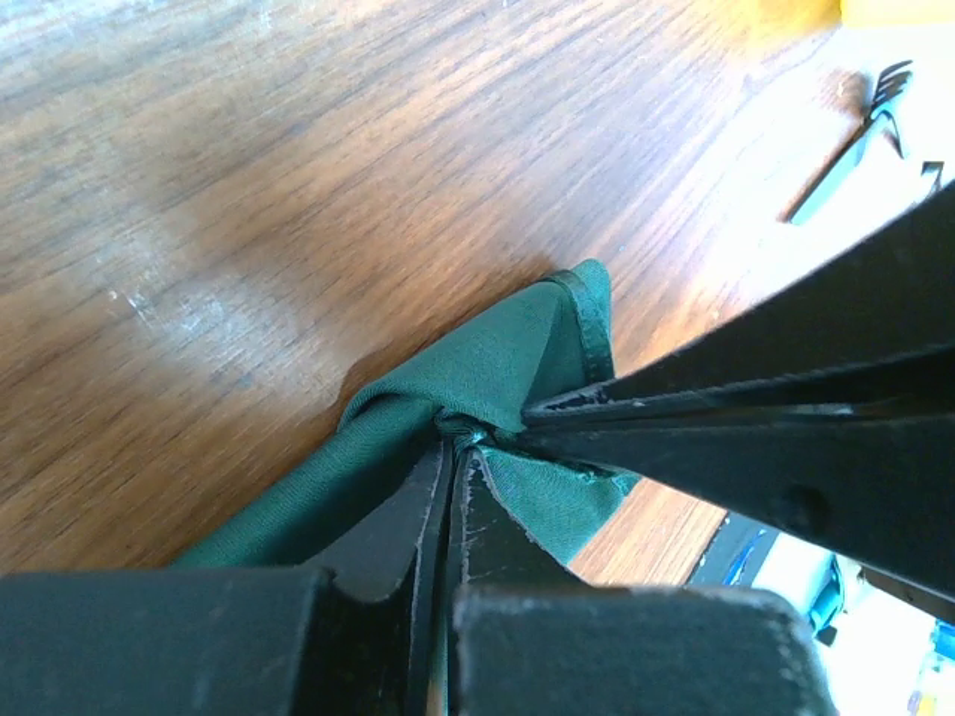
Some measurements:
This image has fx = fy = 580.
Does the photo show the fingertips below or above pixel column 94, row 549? Above.
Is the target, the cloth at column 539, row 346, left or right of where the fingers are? Right.
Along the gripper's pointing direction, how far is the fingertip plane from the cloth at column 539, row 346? Around 2.3 cm.
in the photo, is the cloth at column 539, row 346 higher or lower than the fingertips Higher.
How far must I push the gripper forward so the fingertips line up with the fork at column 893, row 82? Around 28.6 cm.
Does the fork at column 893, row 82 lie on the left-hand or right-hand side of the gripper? Right.
